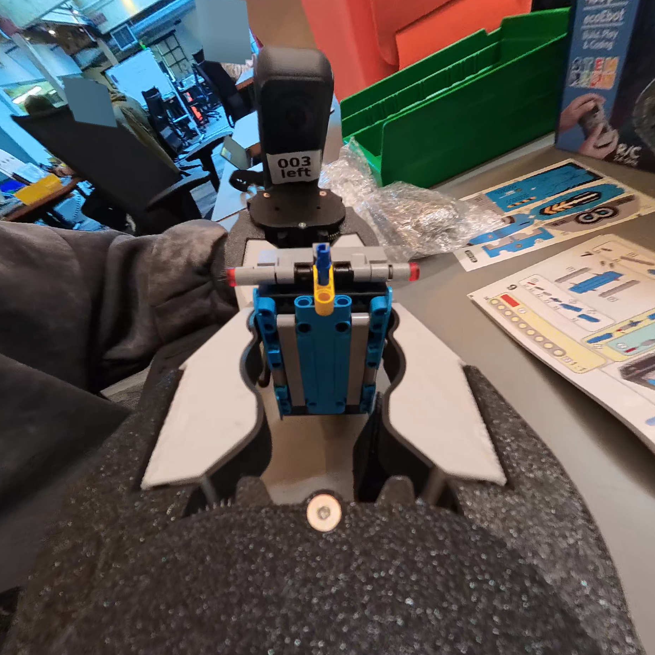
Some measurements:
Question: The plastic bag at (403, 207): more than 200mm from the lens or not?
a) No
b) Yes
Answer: b

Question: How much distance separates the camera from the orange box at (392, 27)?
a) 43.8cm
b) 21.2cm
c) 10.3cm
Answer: a

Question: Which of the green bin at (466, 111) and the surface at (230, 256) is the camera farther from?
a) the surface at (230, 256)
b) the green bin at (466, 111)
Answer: b

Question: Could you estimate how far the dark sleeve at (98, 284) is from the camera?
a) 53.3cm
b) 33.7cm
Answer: b

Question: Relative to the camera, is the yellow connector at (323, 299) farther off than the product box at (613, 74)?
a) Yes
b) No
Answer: b

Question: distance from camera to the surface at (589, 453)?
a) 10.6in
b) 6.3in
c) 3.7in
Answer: b

